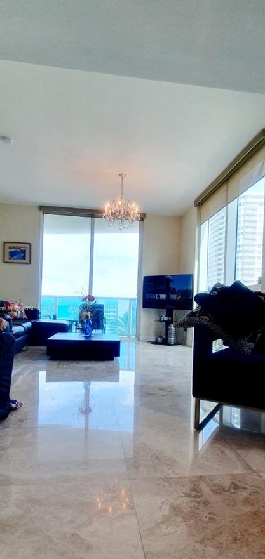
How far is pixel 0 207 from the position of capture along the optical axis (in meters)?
6.84

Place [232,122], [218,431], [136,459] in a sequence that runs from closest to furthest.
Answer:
[136,459]
[218,431]
[232,122]

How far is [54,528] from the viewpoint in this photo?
103 centimetres

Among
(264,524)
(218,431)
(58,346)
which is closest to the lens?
(264,524)

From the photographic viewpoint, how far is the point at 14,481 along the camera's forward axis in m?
1.32

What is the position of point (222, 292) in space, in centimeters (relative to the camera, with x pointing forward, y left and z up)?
(216, -61, -10)

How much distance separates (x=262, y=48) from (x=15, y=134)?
3.00m

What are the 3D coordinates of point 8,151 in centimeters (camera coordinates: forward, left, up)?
(451, 165, 167)

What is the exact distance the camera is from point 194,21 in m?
1.78

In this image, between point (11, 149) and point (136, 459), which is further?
point (11, 149)

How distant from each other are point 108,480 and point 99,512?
214mm

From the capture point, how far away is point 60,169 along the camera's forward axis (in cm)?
499

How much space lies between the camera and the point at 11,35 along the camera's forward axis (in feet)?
6.45

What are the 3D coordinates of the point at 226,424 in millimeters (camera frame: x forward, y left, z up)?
(2057, -632, -983)

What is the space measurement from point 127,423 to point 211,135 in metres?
3.26

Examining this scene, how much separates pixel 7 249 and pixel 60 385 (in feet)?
15.1

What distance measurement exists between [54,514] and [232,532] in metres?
0.63

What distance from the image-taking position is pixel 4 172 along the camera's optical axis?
17.1ft

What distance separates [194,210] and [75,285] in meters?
2.92

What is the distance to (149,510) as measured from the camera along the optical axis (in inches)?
44.8

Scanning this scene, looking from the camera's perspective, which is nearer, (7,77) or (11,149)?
(7,77)

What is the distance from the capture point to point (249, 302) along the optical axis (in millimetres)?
2147

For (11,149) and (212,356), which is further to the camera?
(11,149)
